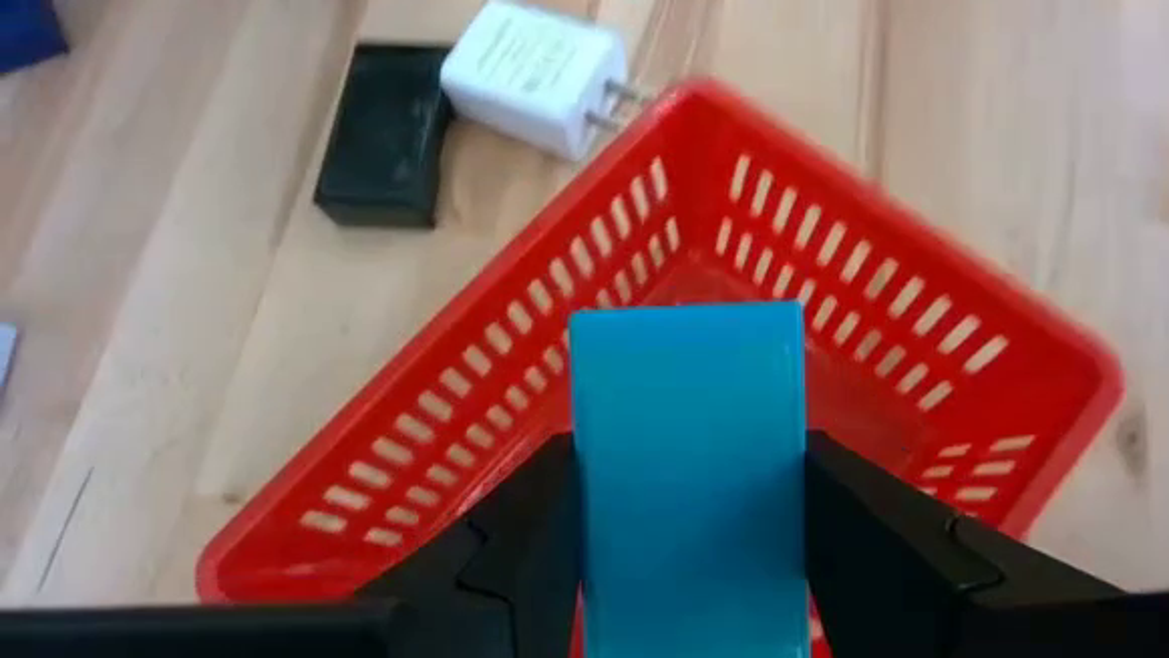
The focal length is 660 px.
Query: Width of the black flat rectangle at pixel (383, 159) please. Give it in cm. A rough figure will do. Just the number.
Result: 4
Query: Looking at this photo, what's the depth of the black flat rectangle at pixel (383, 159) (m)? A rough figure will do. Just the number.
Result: 0.20
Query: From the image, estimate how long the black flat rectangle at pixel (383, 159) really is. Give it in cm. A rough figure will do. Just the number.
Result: 6
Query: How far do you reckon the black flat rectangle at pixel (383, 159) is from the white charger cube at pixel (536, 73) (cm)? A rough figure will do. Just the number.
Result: 5
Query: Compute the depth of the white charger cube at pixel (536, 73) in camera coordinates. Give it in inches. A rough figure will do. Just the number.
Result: 8
